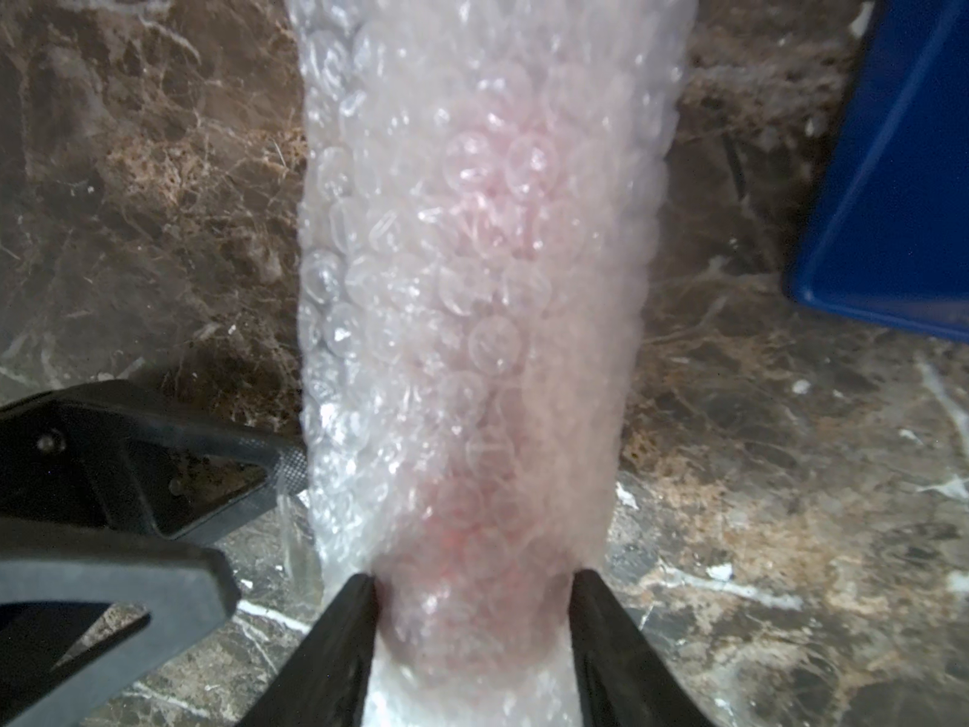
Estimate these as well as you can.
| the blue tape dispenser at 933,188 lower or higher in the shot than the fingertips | higher |
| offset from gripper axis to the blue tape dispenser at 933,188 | 3.6 in right and 3.2 in up |
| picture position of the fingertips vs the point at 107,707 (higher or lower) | higher |
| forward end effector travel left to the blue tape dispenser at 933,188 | 1.0 in |
